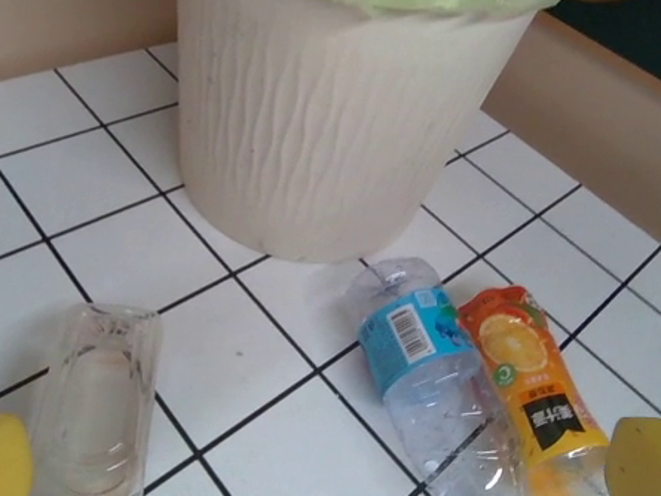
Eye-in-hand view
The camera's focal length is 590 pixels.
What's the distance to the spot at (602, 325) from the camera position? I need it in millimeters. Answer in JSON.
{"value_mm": 509}
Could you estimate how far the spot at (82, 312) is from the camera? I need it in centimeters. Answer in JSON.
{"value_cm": 39.8}
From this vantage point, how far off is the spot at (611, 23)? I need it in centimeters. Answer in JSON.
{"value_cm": 61.7}
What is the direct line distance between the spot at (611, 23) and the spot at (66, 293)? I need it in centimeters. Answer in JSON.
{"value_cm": 59.0}
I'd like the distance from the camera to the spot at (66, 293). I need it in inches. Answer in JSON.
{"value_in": 15.9}
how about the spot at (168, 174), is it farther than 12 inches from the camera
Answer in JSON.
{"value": true}
